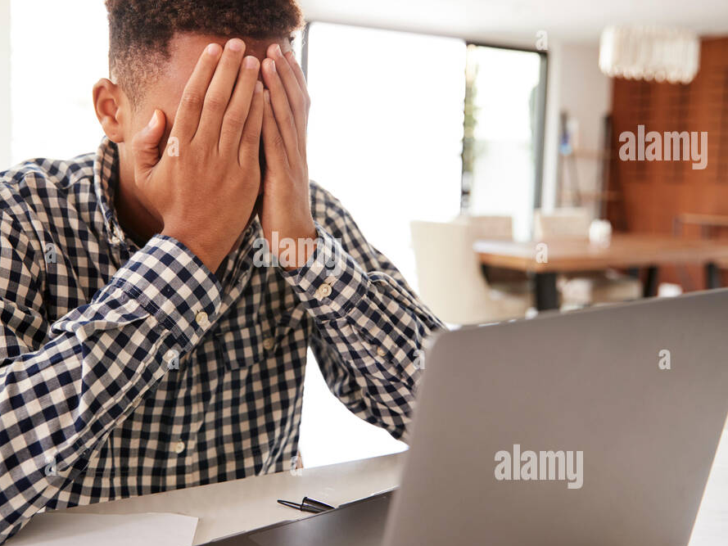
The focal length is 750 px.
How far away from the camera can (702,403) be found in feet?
1.99

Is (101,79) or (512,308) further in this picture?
(512,308)

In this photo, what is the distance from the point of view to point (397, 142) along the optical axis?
695cm

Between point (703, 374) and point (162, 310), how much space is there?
50 centimetres

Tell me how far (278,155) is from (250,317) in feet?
0.88

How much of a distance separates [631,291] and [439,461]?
15.7 feet

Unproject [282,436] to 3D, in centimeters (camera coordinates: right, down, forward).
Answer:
(-12, 24, 109)

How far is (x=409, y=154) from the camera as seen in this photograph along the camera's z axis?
23.2ft

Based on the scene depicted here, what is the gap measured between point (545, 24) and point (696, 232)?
257 cm

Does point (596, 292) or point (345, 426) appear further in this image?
point (596, 292)

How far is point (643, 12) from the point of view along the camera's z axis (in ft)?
20.5

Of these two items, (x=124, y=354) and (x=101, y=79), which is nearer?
(x=124, y=354)

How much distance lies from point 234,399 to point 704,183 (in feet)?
24.3

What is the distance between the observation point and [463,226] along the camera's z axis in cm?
423

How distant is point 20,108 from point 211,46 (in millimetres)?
4141

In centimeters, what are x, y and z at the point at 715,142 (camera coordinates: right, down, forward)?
(326, -122, 736)

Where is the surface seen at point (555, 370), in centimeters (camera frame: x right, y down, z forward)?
(12, 6, 47)

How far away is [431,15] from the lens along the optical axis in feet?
20.6

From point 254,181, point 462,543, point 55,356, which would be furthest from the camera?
point 254,181

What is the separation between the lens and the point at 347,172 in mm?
6644

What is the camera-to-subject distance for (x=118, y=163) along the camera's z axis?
101 cm

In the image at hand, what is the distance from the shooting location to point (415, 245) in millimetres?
4243

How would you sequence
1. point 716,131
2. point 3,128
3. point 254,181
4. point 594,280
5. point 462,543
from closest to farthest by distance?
point 462,543 → point 254,181 → point 3,128 → point 594,280 → point 716,131
